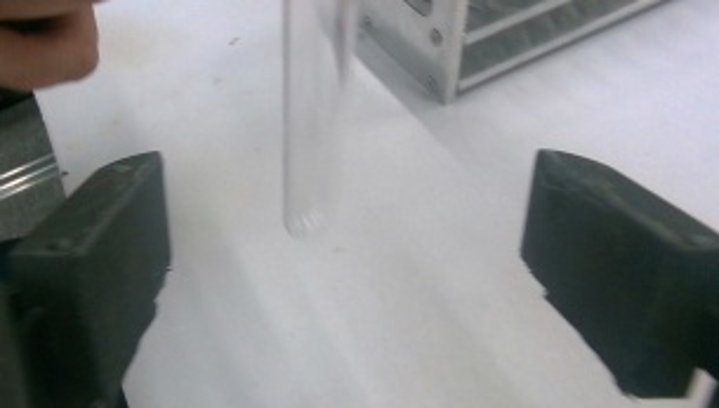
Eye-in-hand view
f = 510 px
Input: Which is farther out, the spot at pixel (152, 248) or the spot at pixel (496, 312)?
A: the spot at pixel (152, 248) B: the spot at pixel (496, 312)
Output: B
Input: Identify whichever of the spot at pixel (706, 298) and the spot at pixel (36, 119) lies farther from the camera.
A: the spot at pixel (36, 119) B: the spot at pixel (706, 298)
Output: A
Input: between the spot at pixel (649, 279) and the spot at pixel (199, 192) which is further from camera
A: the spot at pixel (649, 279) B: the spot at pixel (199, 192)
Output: B
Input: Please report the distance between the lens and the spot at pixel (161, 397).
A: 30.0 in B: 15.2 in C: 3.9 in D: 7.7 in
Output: D
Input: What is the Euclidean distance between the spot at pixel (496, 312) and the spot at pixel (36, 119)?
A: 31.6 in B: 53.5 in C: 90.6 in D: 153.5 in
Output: B
